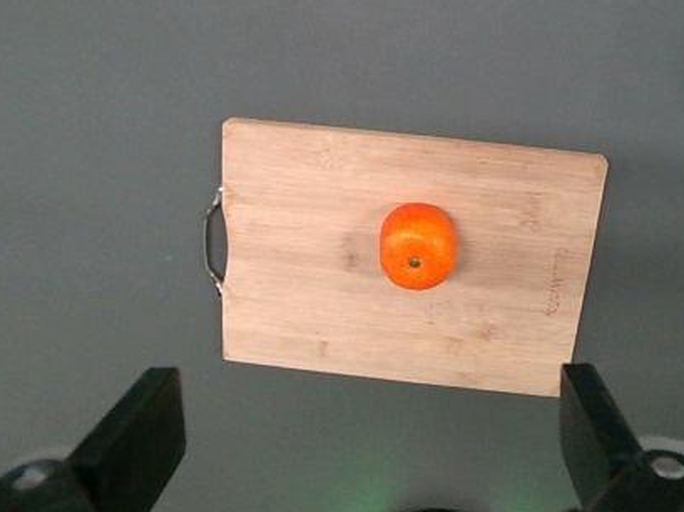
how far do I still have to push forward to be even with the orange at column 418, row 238 I'd say 13.9 inches.
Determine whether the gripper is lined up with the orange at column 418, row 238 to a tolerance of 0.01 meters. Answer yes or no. no
